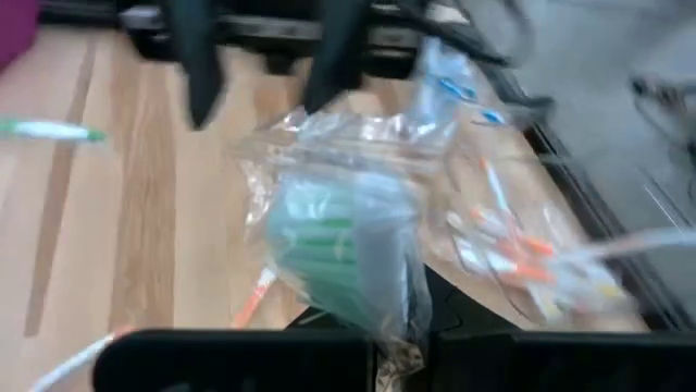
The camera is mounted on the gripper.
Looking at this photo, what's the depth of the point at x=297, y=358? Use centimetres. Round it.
The camera is 4cm from the point at x=297, y=358.

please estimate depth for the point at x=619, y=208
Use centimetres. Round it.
The camera is 47cm from the point at x=619, y=208.

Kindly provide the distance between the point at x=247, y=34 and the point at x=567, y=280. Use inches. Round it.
The distance is about 16in.

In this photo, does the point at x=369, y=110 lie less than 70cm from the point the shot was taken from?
yes

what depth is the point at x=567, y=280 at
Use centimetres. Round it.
Estimated at 39cm.

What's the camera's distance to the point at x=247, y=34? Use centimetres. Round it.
20cm, roughly.

